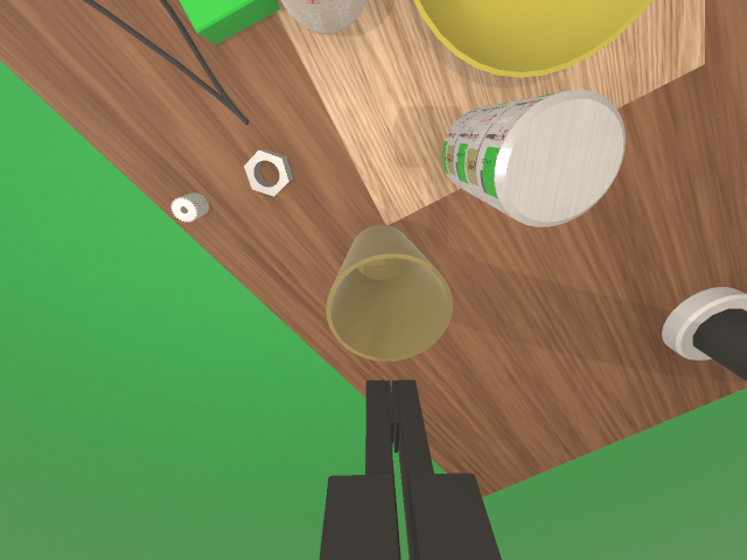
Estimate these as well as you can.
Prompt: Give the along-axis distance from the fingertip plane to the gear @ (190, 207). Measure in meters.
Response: 0.157 m

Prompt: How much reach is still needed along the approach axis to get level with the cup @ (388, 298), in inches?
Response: 5.8 in

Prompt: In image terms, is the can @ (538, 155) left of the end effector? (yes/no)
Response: no

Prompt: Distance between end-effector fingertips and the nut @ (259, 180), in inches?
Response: 8.3 in

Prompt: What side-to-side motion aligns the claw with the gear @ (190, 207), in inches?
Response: 6.2 in to the left

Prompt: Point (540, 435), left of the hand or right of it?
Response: right

